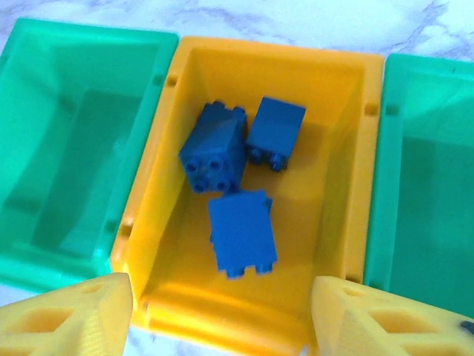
The correct sideways move for the gripper to avoid the yellow-orange container seen at (254, 315) is to the left.
With respect to the fingertips, the blue lego seen at (273, 132) shows up on the right side of the frame.
Sliding the blue brick seen at (212, 154) over to the yellow-orange container seen at (254, 315) would move it in the image in this vertical direction: down.
